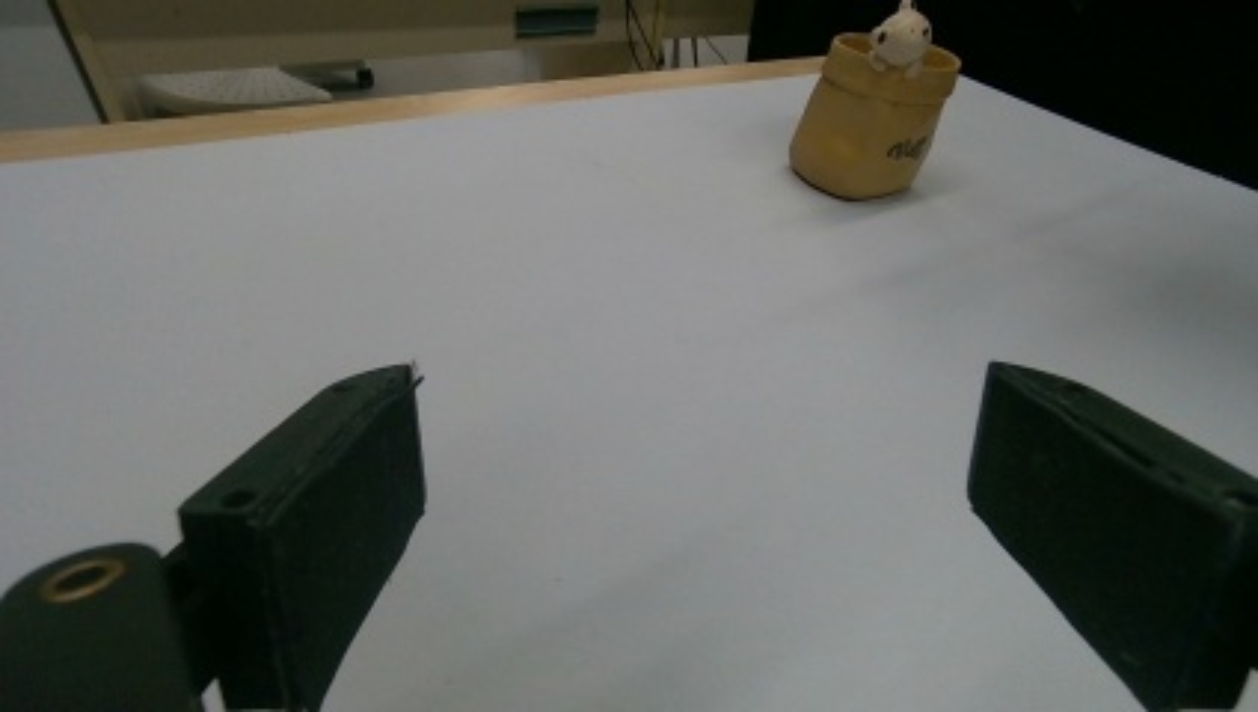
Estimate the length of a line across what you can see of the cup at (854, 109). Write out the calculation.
Physical span ≈ 7.4 cm
Endpoints: (810, 92), (929, 139)
Span in the image = √((929 - 810)² + (139 - 92)²) = 128 px
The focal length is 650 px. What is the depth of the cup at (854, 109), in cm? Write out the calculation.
Distance = focal length × physical span / span in the image = 650 × 7.4 / 128 = 37.6 cm
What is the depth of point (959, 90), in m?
0.589
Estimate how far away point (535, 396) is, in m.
0.233
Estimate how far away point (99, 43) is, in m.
1.082
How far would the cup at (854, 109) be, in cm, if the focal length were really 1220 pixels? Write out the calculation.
Distance = focal length × physical span / span in the image = 1220 × 7.4 / 128 = 70.5 cm
